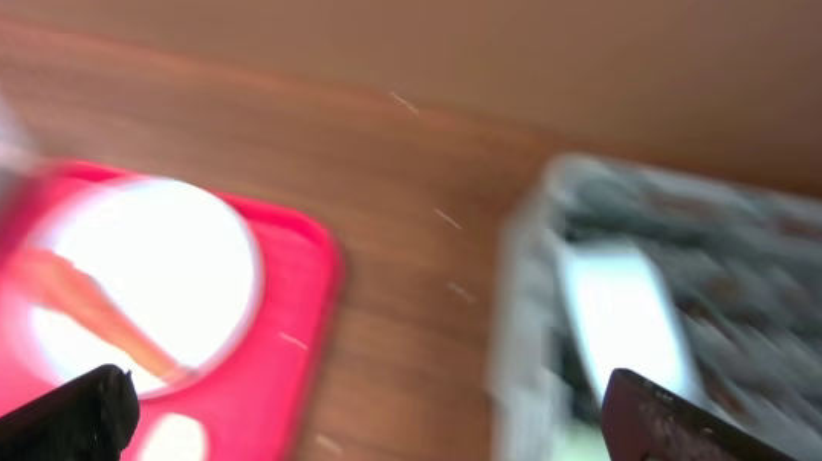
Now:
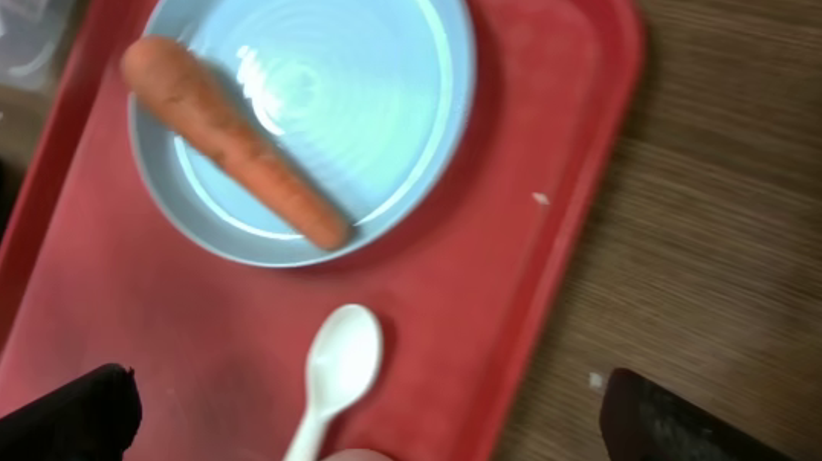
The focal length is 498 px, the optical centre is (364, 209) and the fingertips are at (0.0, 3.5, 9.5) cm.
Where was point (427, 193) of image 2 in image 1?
[232, 341]
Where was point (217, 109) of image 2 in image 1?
[89, 294]
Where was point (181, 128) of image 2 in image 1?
[64, 307]
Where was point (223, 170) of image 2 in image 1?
[95, 333]
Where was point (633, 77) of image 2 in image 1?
[336, 274]
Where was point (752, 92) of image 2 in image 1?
[395, 281]
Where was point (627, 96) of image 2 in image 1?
[334, 284]
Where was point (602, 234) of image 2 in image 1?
[333, 359]
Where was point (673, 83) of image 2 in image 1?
[360, 277]
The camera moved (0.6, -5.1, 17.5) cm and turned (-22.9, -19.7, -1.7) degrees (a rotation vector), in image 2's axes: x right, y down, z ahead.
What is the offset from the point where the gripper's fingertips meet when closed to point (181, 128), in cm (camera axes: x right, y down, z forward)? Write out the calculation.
Same point in image 1: (64, 307)
Lens distortion: small
Without the rotation = (64, 307) rotated by (22.9, 19.7, 1.7) degrees = (265, 98)
Disparity in x = 265 - 181 = 84 px
Pixels from centre = 265 - 364 = -99 px
Depth = (focal length * move right - pixels from centre * move ahead) / disparity = (498 * 0.6 - (-99) * 17.5) / 84 = (298.8 - (-1732.5)) / 84 = 2031.3 / 84 = 24.2 cm
Right of the camera = (x - centre x) * depth / focal length = (181 - 364) * 24.2 / 498 = -8.9 cm
Down from the camera = (y - centre y) * depth / focal length = (128 - 209) * 24.2 / 498 = -3.9 cm
From the fingertips = (right, down, depth) - fingertips = (-8.9, -3.9, 24.2) - (0.0, 3.5, 9.5) = (-8.9, -7.4, 14.7) cm
Between the fingers? no
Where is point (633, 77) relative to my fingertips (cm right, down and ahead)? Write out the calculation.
Same point in image 1: (336, 274)
Lens distortion: small
Without the rotation = (336, 274) rotated by (22.9, 19.7, 1.7) degrees = (517, 69)
Disparity in x = 517 - 633 = -116 px
Pixels from centre = 517 - 364 = 153 px
Depth = (focal length * move right - pixels from centre * move ahead) / disparity = (498 * 0.6 - 153 * 17.5) / (-116) = (298.8 - 2677.5) / (-116) = -2378.7 / (-116) = 20.5 cm
Right of the camera = (x - centre x) * depth / focal length = (633 - 364) * 20.5 / 498 = 11.1 cm
Down from the camera = (y - centre y) * depth / focal length = (77 - 209) * 20.5 / 498 = -5.4 cm
From the fingertips = (right, down, depth) - fingertips = (11.1, -5.4, 20.5) - (0.0, 3.5, 9.5) = (11.1, -8.9, 11.0) cm
Between the fingers? no
